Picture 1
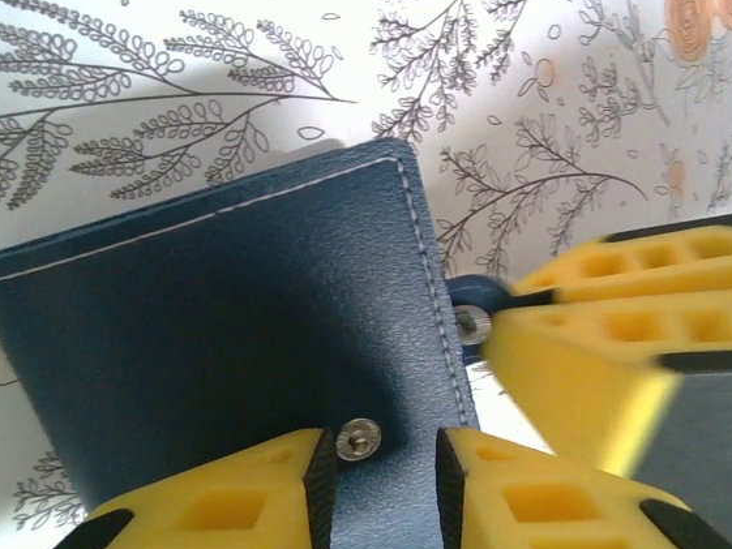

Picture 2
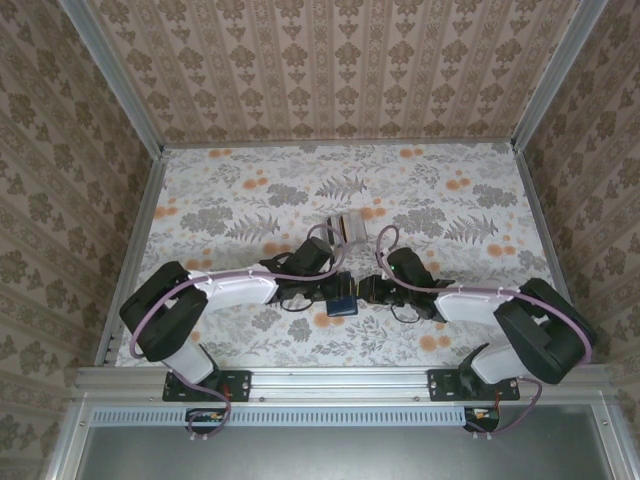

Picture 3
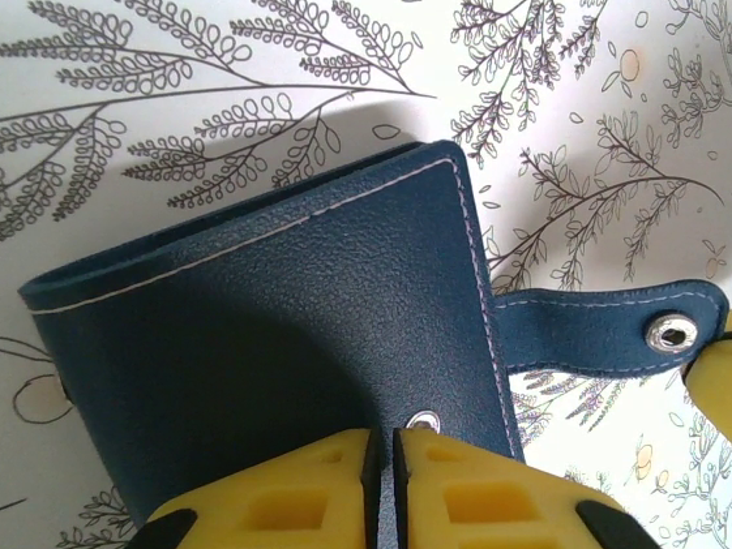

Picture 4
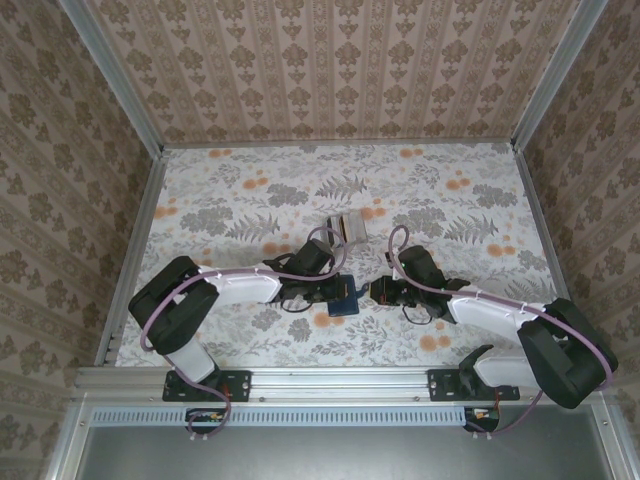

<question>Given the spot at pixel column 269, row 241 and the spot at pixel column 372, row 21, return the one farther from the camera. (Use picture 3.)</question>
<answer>the spot at pixel column 372, row 21</answer>
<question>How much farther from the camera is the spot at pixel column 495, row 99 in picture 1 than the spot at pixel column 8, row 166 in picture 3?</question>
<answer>0.077 m</answer>
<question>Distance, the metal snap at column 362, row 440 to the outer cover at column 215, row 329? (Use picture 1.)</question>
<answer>roughly 0.035 m</answer>
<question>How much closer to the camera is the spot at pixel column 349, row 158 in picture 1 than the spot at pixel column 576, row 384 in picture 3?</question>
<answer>0.064 m</answer>
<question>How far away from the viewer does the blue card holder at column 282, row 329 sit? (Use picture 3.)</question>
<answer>roughly 0.081 m</answer>
